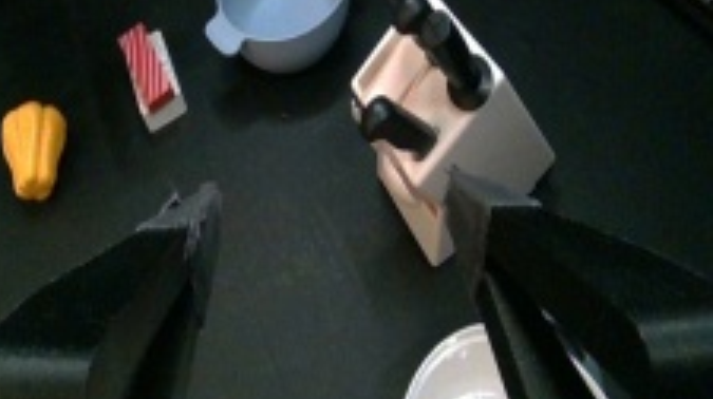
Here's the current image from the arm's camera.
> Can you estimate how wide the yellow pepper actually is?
~4.7cm
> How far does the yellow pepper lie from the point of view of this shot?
~40.1cm
